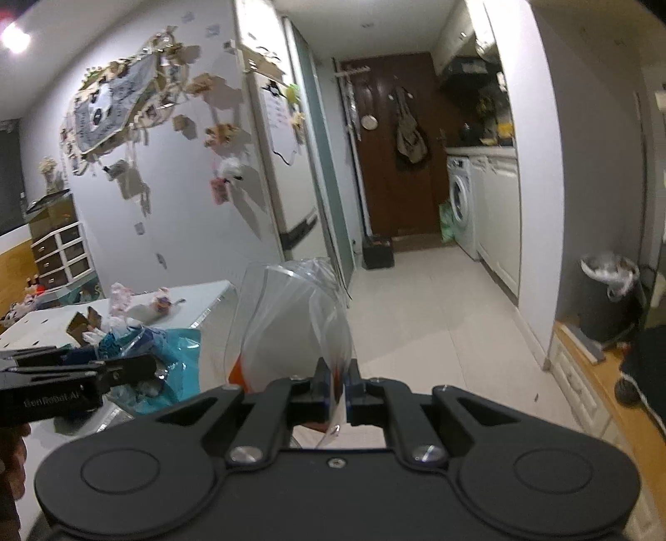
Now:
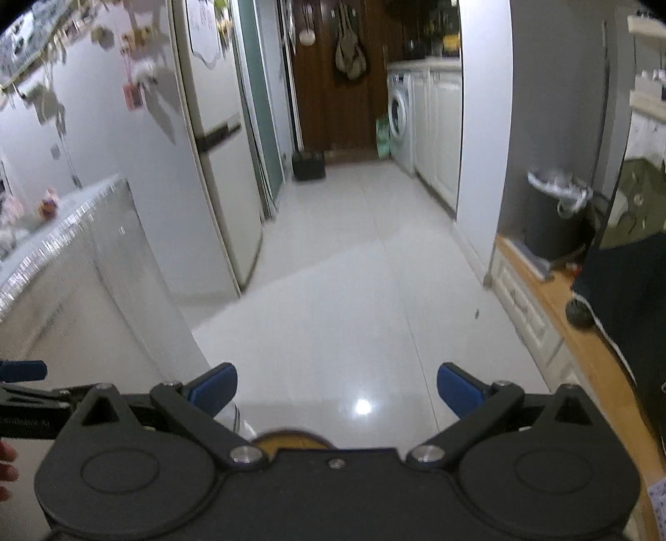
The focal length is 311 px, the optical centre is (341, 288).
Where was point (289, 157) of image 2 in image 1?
[359, 243]
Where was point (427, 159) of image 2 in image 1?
[489, 245]
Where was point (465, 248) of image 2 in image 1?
[527, 333]
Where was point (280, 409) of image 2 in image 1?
hidden
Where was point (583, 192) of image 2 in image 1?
[630, 274]
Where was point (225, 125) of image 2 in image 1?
[305, 220]
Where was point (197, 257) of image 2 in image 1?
hidden
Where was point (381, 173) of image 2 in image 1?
[446, 258]
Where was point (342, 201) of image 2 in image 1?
[411, 288]
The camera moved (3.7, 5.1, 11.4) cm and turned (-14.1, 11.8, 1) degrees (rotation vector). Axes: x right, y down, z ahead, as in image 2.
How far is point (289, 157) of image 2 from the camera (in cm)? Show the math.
Same point in image 1: (359, 243)
Lens distortion: too large to triangulate
Estimated depth ≈ 255.5 cm
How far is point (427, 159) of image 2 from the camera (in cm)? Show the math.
Same point in image 1: (489, 245)
Lens distortion: too large to triangulate
Estimated depth ≈ 186.2 cm
